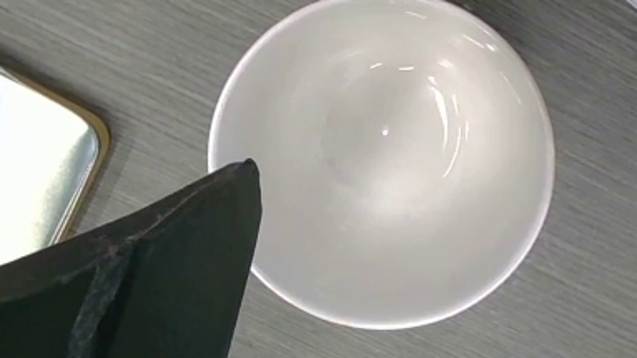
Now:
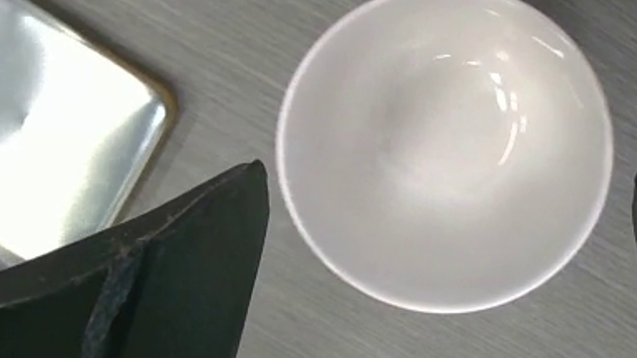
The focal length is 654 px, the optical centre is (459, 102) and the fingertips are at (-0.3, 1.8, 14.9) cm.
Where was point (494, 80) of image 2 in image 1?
[433, 84]
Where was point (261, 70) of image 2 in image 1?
[197, 91]
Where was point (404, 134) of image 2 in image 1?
[347, 146]
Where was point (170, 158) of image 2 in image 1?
[108, 188]
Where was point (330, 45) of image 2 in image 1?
[258, 59]
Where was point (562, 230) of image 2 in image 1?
[513, 233]
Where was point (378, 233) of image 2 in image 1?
[325, 252]
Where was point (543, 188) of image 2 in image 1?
[490, 192]
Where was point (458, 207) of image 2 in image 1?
[408, 217]
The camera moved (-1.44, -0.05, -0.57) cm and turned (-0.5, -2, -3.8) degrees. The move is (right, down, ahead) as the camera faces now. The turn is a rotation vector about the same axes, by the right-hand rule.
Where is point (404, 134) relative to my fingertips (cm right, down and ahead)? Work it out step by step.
Same point in image 1: (347, 146)
Lens distortion: small
With the camera's turn undone = (347, 146) rotated by (0.5, 2, 3.8) degrees = (368, 133)
Parallax in x = 368 − 404 = -36 px
Pixels from centre = 368 − 459 = -91 px
Depth = (focal length × move right − pixels from centre × move ahead) ÷ parallax = (654 × (-1.44) − (-91) × (-0.57)) ÷ (-36) = (-941.76 − 51.87) ÷ (-36) = -993.63 ÷ (-36) = 27.6 cm
Right of the camera = (x − centre x) × depth ÷ focal length = (404 − 459) × 27.6 ÷ 654 = -2.3 cm
Down from the camera = (y − centre y) × depth ÷ focal length = (134 − 102) × 27.6 ÷ 654 = 1.4 cm
From the fingertips = (right, down, depth) − fingertips = (-2.3, 1.4, 27.6) − (-0.3, 1.8, 14.9) = (-2.0, -0.4, 12.7) cm
Between the fingers? no
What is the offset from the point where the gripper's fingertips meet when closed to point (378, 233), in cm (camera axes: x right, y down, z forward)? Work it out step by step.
Same point in image 1: (325, 252)
Lens distortion: small
With the camera's turn undone = (325, 252) rotated by (0.5, 2, 3.8) degrees = (339, 237)
Parallax in x = 339 − 378 = -39 px
Pixels from centre = 339 − 459 = -120 px
Depth = (focal length × move right − pixels from centre × move ahead) ÷ parallax = (654 × (-1.44) − (-120) × (-0.57)) ÷ (-39) = (-941.76 − 68.4) ÷ (-39) = -1010.16 ÷ (-39) = 25.9 cm
Right of the camera = (x − centre x) × depth ÷ focal length = (378 − 459) × 25.9 ÷ 654 = -3.2 cm
Down from the camera = (y − centre y) × depth ÷ focal length = (233 − 102) × 25.9 ÷ 654 = 5.2 cm
From the fingertips = (right, down, depth) − fingertips = (-3.2, 5.2, 25.9) − (-0.3, 1.8, 14.9) = (-2.9, 3.4, 11.0) cm
Between the fingers? no
